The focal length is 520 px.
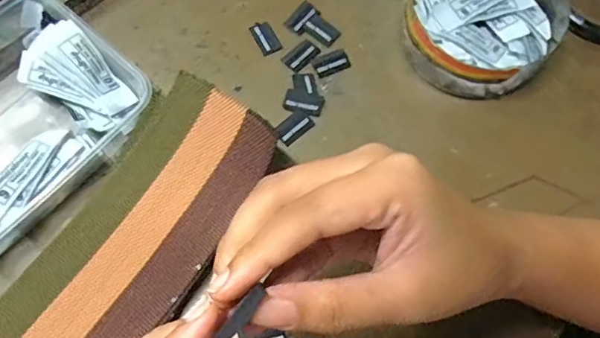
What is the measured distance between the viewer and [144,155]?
30.3 centimetres

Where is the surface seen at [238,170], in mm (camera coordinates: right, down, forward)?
(-33, 1, 282)

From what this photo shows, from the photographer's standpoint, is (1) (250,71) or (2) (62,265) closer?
(2) (62,265)

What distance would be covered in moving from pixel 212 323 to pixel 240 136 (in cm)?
12.8

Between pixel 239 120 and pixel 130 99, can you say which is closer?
pixel 239 120

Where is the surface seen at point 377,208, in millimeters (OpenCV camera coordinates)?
(27, 14, 185)

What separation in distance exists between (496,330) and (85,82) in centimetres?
27.3

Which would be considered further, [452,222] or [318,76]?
[318,76]

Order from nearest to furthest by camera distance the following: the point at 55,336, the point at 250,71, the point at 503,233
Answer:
the point at 503,233
the point at 55,336
the point at 250,71

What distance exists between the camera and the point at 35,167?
0.960 ft

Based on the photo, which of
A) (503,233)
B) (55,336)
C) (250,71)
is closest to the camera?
(503,233)

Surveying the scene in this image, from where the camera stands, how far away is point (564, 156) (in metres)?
0.32

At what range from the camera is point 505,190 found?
0.32 metres

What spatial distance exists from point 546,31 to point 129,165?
10.77 inches

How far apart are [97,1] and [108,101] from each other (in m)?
0.09

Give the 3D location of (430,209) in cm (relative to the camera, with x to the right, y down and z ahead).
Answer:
(4.8, 1.5, 19.0)

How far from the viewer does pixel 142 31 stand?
354 millimetres

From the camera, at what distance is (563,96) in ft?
1.10

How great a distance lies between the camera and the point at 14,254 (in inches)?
11.92

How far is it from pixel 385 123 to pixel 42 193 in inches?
8.10

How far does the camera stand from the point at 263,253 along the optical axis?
179 mm

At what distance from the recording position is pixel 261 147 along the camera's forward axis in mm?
279

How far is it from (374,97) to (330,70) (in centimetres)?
3.5
